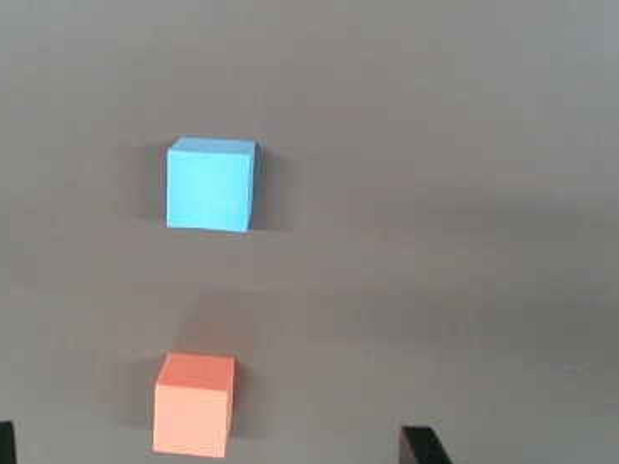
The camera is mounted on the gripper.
The width of the cube at (194,385) is 6.3 centimeters.
The distance between the lens and the cube at (194,385) is 54.4 centimeters.
